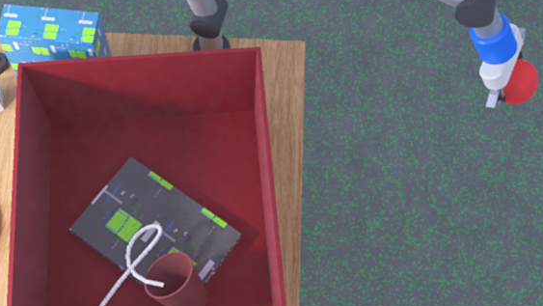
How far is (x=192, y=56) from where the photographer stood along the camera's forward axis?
1.28 metres

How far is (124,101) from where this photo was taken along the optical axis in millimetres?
1401

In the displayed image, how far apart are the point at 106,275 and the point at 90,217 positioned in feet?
0.35

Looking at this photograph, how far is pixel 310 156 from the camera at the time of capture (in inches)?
85.26

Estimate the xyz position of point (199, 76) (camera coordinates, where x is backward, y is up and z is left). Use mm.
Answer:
(-1344, 132, 125)

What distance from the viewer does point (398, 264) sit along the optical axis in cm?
205.1

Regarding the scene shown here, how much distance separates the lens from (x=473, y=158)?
2182 mm

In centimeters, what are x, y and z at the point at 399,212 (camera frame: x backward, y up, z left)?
(-210.9, -16.0, -34.3)

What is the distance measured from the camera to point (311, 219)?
2.09 meters

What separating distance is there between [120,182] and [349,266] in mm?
846

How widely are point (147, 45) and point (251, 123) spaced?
0.879 ft

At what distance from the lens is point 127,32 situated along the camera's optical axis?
230.8 cm

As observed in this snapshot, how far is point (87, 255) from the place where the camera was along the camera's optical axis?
1355mm

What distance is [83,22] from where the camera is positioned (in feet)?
4.24

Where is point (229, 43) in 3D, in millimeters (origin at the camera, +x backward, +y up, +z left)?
(-1504, 211, 82)
